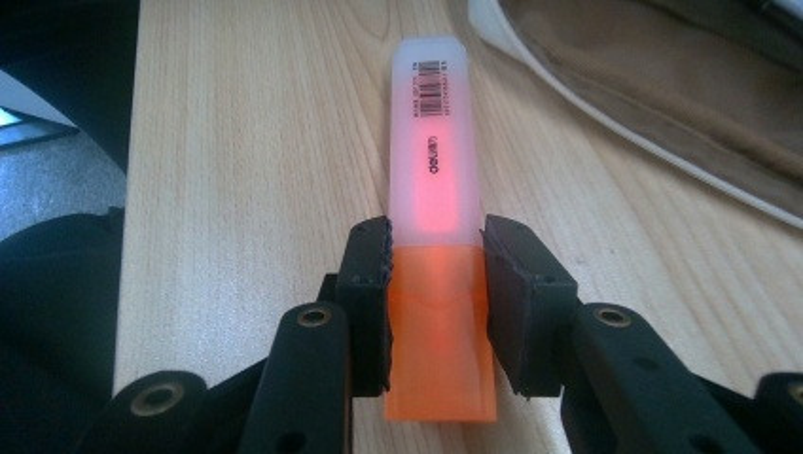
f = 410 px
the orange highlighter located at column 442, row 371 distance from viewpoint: 7.5cm
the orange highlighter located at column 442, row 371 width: 1.9cm
